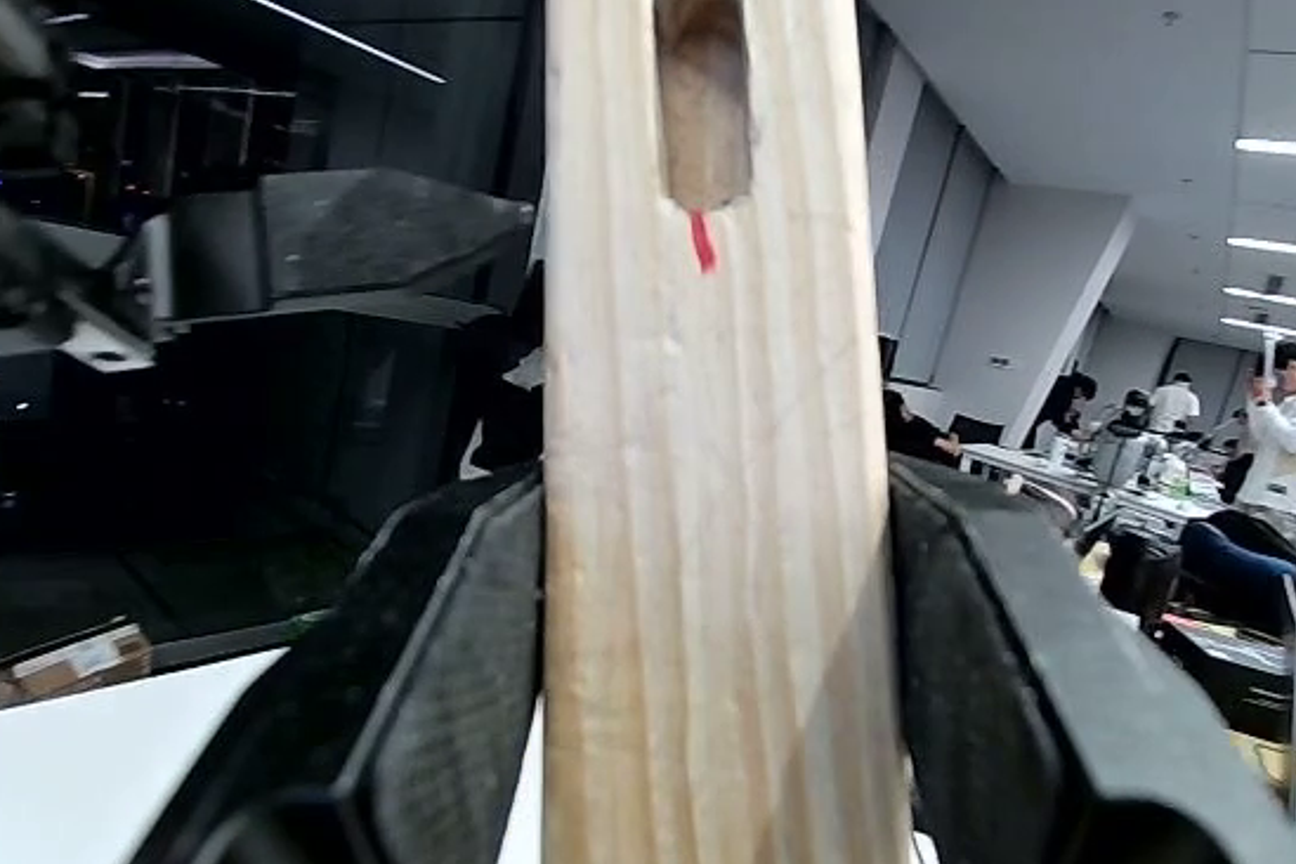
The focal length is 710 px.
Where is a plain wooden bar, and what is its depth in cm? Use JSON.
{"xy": [728, 810], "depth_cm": 7.8}
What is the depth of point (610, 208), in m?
0.088
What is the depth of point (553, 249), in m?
0.088
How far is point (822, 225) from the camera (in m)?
0.089
